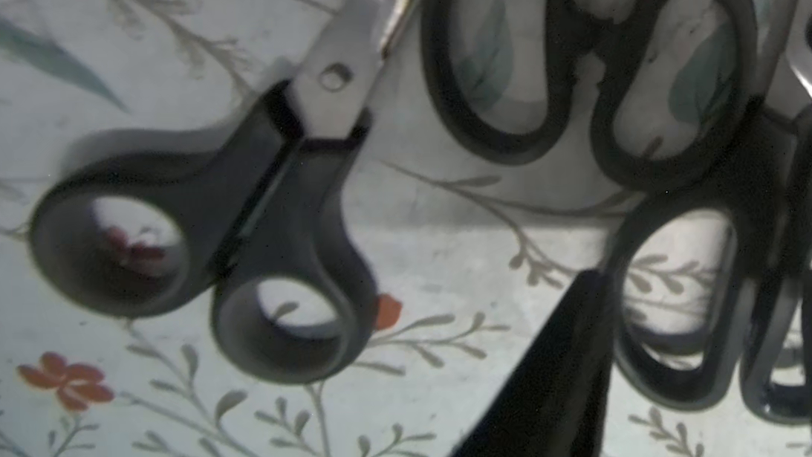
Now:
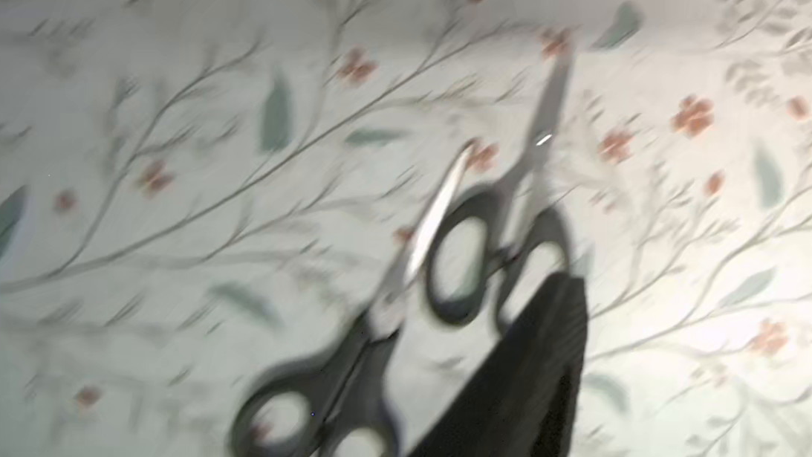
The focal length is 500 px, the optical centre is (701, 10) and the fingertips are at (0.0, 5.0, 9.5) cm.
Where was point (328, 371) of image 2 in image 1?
[216, 177]
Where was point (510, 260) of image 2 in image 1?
[611, 28]
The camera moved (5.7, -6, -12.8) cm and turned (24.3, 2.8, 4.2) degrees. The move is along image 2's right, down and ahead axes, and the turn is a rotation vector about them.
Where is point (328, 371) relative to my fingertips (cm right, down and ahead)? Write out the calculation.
Match in image 1: (216, 177)
Lens distortion: small
Corrected for the turn = (216, 177) rotated by (-24.3, -2.8, -4.2) degrees = (20, 554)
Disparity in x = 20 − 328 = -308 px
Pixels from centre = 20 − 701 = -681 px
Depth = (focal length × move right − pixels from centre × move ahead) ÷ disparity = (500 × 5.7 − (-681) × (-12.8)) ÷ (-308) = (2850 − 8716.8) ÷ (-308) = -5866.8 ÷ (-308) = 19.0 cm
Right of the camera ≈ -14.2 cm
Down from the camera ≈ 12.9 cm
Offset = (right, down, depth) − fingertips = (-14.2, 12.9, 19.0) − (0.0, 5.0, 9.5) = (-14.2, 7.9, 9.5) cm
Is that point where the fingertips would close? no
